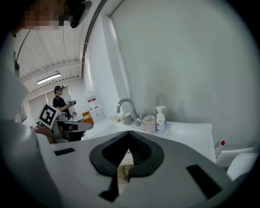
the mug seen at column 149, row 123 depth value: 36.3 cm
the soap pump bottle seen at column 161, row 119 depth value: 32.9 cm
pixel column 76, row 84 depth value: 298.6 cm
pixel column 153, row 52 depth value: 40.7 cm
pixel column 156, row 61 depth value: 42.0 cm
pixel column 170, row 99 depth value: 43.6 cm
